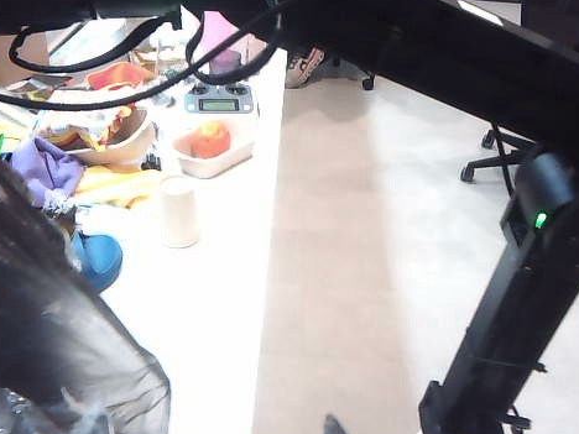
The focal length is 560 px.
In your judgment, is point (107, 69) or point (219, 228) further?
point (107, 69)

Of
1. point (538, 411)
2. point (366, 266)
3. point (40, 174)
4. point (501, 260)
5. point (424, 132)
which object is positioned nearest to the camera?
point (501, 260)

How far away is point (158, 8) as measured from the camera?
11.68 inches

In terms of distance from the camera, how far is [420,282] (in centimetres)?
207.2

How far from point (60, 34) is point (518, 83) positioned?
1.477 meters

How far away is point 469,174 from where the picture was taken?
260.8 centimetres

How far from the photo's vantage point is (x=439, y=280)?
6.863ft

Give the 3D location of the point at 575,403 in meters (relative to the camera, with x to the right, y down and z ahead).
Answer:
(0.827, 0.540, 1.670)

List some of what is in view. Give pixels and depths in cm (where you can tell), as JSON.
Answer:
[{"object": "bag", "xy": [0, 285]}, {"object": "white cup", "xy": [178, 213], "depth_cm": 84.4}]

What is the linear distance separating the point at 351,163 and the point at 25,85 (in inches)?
69.43

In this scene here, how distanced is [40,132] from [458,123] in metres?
2.631

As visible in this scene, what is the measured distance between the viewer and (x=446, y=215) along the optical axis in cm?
242.2

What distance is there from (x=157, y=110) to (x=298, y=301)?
96.4 cm

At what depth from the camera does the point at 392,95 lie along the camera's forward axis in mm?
3400

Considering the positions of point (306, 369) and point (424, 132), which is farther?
point (424, 132)

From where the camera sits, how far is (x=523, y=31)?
30.9 centimetres

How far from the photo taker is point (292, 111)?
10.269 feet

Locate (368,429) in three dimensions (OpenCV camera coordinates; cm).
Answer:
(21.7, 58.9, 157.6)
